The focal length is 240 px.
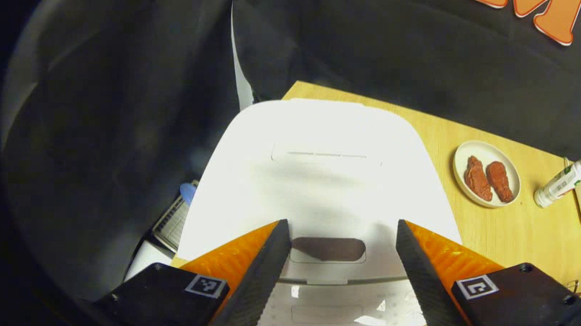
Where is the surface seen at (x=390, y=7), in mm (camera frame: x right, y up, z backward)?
(224, 430, -399)

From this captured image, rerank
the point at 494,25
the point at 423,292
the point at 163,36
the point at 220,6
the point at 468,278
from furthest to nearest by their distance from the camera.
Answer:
1. the point at 220,6
2. the point at 163,36
3. the point at 494,25
4. the point at 423,292
5. the point at 468,278

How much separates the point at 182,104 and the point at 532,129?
45.63 inches

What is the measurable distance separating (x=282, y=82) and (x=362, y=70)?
33.5 centimetres

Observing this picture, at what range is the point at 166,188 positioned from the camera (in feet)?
2.612

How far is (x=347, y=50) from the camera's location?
57.0 cm

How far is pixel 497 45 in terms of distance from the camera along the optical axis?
317 mm

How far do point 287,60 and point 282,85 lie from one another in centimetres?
13.2

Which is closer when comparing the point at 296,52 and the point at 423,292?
the point at 423,292

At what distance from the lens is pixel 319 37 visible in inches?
22.77

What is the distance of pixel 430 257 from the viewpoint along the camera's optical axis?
93 millimetres

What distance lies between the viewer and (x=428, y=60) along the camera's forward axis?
0.467m

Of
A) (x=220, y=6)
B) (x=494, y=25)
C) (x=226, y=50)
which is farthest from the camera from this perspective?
(x=226, y=50)

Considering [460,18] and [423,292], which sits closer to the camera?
[423,292]

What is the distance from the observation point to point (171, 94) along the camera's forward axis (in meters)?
0.608

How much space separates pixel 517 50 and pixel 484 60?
0.361 feet

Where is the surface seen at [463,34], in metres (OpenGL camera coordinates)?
(0.405, 0.347, -0.353)

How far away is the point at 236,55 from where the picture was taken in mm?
765

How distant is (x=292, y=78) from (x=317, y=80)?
0.120m

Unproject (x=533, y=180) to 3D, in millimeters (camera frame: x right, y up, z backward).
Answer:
(641, -93, -358)

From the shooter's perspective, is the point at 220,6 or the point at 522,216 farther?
the point at 220,6

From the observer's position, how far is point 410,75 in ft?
1.757

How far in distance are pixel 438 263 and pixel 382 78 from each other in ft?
2.107
